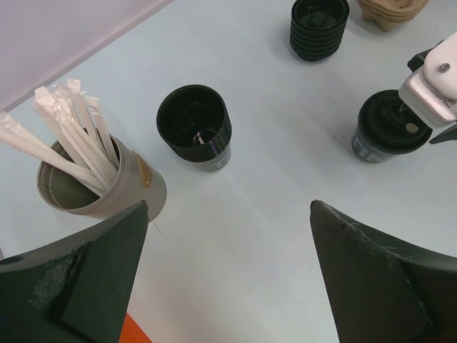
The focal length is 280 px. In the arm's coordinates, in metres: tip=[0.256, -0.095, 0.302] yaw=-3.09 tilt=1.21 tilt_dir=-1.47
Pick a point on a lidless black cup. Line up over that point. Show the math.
Lidless black cup: pixel (194, 125)
Going straight down, the gripper lands at: (256, 246)
Error right in the image ~ -0.083 m
Error up in the image ~ 0.172 m
Image right, in the arm's axes = (cos(yaw), sin(yaw)) = (cos(-3.09), sin(-3.09)) = (-0.999, -0.052)
Image up, in the arm's axes = (-sin(yaw), cos(yaw)) = (0.052, -0.999)
Move = error right * image right + error up * image up = -0.083 * (-0.999, -0.052) + 0.172 * (0.052, -0.999) = (0.092, -0.168) m
Goal = tip + move = (0.256, -0.095) + (0.092, -0.168) = (0.348, -0.263) m
Distance to move = sqrt(0.092**2 + (-0.168)**2) = 0.192 m
Lined up before moving (within 0.02 m)? 0.192 >= 0.02, so no
